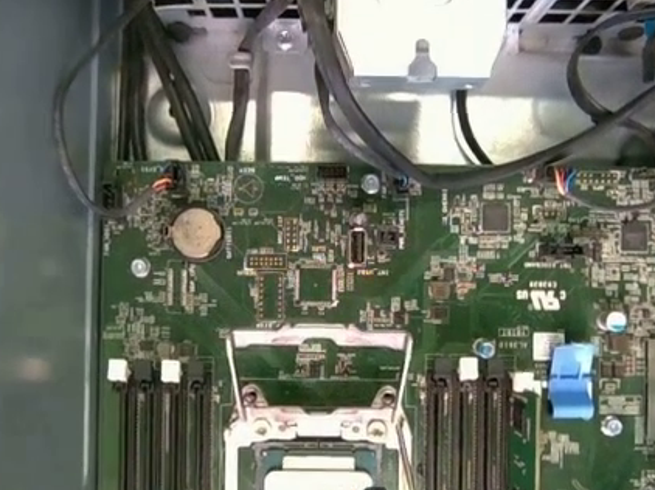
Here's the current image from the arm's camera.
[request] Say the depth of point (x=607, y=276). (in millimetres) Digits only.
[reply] 255
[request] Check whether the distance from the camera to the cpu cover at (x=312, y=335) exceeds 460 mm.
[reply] No.
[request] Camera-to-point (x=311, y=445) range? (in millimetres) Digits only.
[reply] 244
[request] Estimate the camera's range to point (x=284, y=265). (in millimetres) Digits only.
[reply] 253
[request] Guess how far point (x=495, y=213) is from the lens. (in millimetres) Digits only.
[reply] 256
